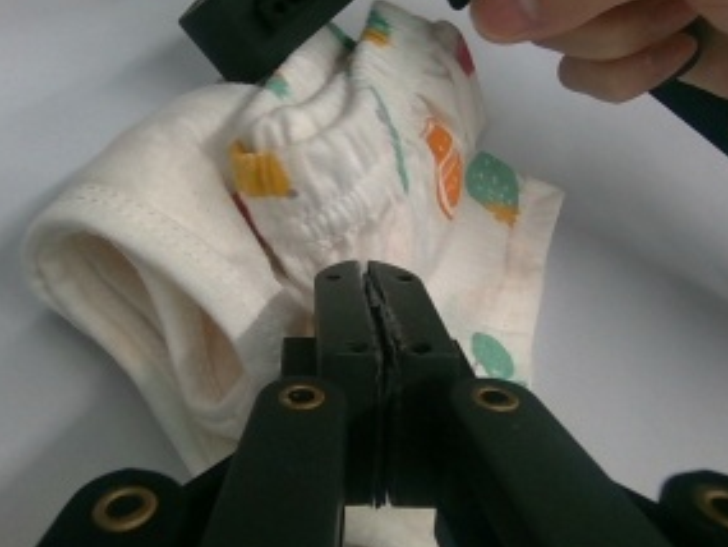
(1) How far is the spot at pixel column 588, row 343 from me, looking through this camera?
1. 13cm
2. 20cm
Solution: 2
(2) How far is the spot at pixel column 80, row 417 from me, looking through this camera?
1. 5cm
2. 10cm
Solution: 2
(3) How far is the gathered cloth at column 157, row 285 from me, looking through this camera?
1. 10cm
2. 21cm
3. 5cm
4. 2cm
Solution: 1
(4) How far is the spot at pixel column 634, row 24 from me, looking through this camera?
1. 9cm
2. 16cm
3. 29cm
Solution: 2
